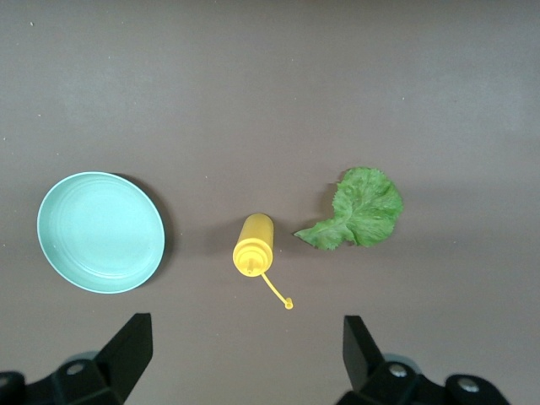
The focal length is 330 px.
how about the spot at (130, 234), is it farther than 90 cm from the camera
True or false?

False

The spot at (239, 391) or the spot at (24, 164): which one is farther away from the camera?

The spot at (239, 391)

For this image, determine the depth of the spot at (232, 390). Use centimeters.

~59.1 cm

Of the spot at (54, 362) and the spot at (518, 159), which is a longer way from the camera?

The spot at (54, 362)

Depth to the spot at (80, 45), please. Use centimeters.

~46.6 cm

